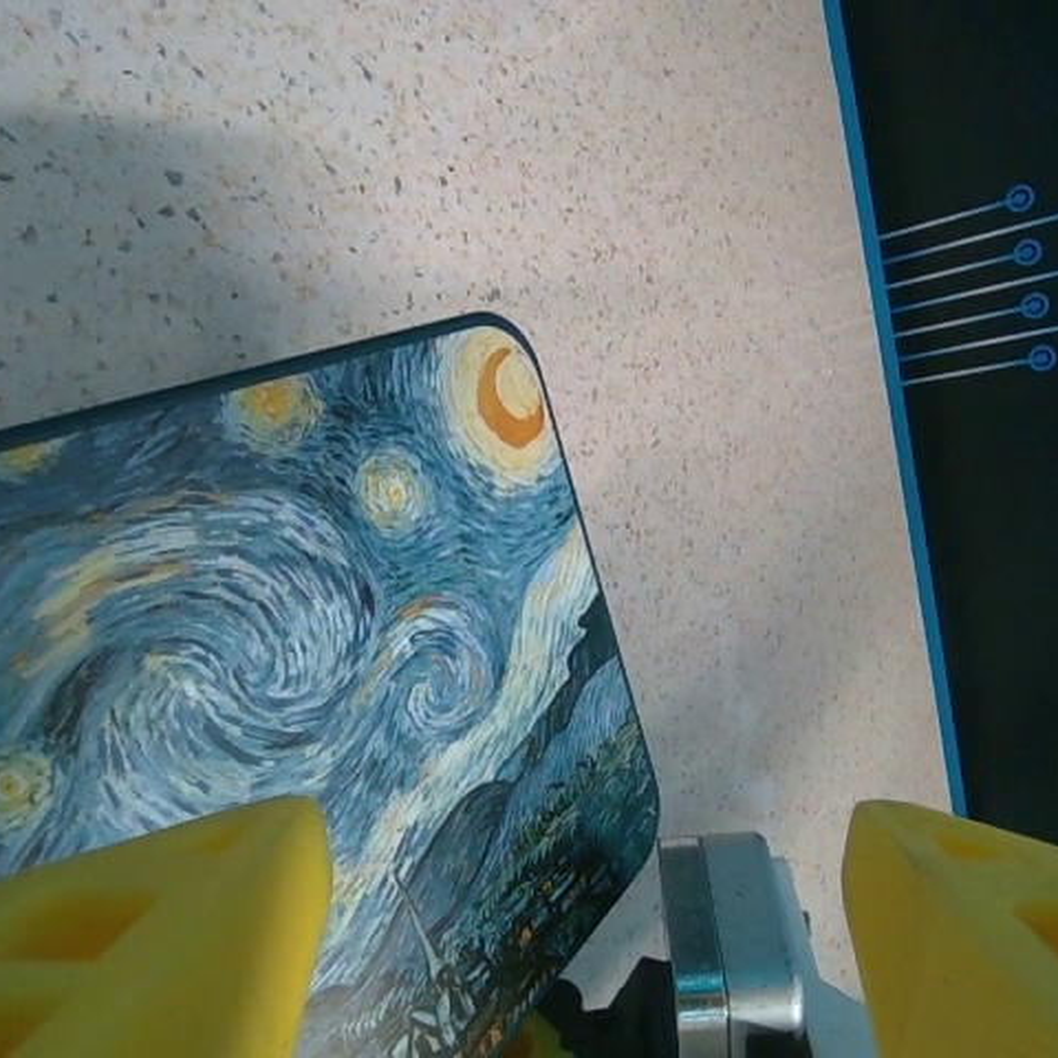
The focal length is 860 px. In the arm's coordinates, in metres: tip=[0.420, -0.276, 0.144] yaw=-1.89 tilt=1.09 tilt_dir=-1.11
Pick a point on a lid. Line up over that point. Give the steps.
Lid: pixel (243, 640)
Going straight down, the gripper lands at: (67, 773)
Error right in the image ≈ -0.009 m, ignoring height (the point only appears right of the landing spot because of the viewpoint)
Error up in the image ≈ 0.024 m
Image right, in the arm's axes = (cos(yaw), sin(yaw)) = (cos(-1.89), sin(-1.89)) = (-0.314, -0.949)
Image up, in the arm's axes = (-sin(yaw), cos(yaw)) = (0.949, -0.314)
Move = error right × image right + error up × image up = -0.009 × (-0.314, -0.949) + 0.024 × (0.949, -0.314) = (0.026, 0.001) m
New position = tip + move = (0.420, -0.276) + (0.026, 0.001) = (0.446, -0.275) m
Distance to move = √(0.026² + 0.001²) = 0.026 m
Lined up already (within 0.02 m)? 0.026 ≥ 0.02, so no
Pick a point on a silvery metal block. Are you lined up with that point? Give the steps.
Silvery metal block: pixel (732, 948)
Going straight down, the gripper lands at: (67, 773)
Error right in the image ≈ 0.076 m
Error up in the image ≈ -0.030 m
Image right, in the arm's axes = (cos(yaw), sin(yaw)) = (cos(-1.89), sin(-1.89)) = (-0.314, -0.949)
Image up, in the arm's axes = (-sin(yaw), cos(yaw)) = (0.949, -0.314)
Move = error right × image right + error up × image up = 0.076 × (-0.314, -0.949) + (-0.030) × (0.949, -0.314) = (-0.052, -0.063) m
New position = tip + move = (0.420, -0.276) + (-0.052, -0.063) = (0.368, -0.339) m
Distance to move = √((-0.052)² + (-0.063)²) = 0.082 m
Lined up (within 0.02 m)? 0.082 ≥ 0.02, so no
